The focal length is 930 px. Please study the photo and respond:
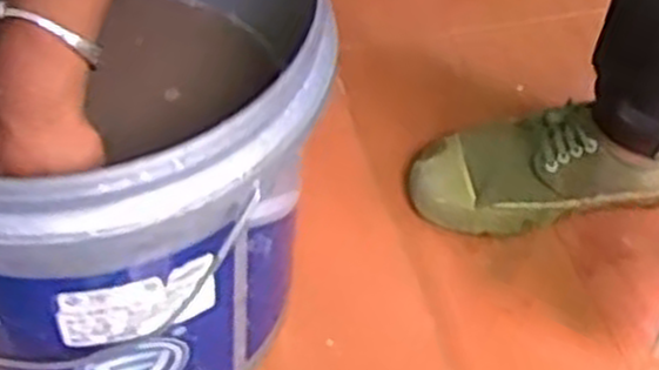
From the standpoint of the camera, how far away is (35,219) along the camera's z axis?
392 millimetres

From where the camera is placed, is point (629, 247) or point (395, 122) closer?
point (629, 247)

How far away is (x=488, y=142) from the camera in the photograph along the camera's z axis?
710 mm

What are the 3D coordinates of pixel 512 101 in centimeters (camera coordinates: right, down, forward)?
(16.3, -7.4, 81.5)

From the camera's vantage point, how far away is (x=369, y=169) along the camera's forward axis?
0.79m

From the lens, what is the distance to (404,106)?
0.81 metres

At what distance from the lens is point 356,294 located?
66.9 centimetres

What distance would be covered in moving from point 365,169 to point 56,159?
36.9 cm

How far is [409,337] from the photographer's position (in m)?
0.65

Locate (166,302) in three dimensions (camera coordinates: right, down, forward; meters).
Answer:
(-0.082, 0.059, 0.479)

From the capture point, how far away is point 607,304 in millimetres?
679

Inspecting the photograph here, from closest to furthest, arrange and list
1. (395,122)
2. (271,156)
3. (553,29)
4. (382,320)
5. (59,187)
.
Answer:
(59,187), (271,156), (382,320), (395,122), (553,29)

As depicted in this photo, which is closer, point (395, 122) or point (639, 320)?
point (639, 320)

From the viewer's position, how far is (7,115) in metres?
0.44

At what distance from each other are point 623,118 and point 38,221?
428 millimetres

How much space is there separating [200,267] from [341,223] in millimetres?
302

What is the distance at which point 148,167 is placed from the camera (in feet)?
1.29

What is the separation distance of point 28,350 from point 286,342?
0.19 meters

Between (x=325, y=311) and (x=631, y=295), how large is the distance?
22.4 centimetres

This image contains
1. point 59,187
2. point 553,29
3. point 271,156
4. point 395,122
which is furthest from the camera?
point 553,29

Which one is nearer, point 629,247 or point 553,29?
point 629,247

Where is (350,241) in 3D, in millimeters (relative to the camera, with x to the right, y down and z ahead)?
(17, 44, 745)

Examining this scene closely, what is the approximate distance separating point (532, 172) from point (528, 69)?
0.17m
